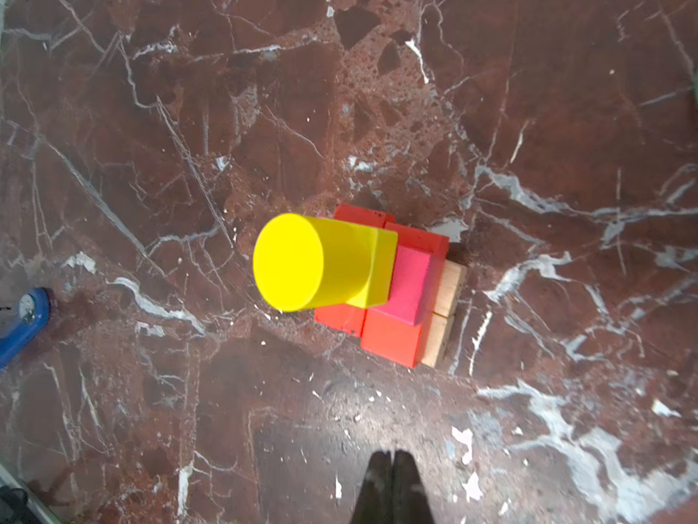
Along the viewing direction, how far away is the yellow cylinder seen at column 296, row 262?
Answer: Maybe 4.8 in.
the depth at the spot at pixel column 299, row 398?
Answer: It's about 9.5 in away.
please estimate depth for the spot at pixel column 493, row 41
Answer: Somewhere near 7.1 in.
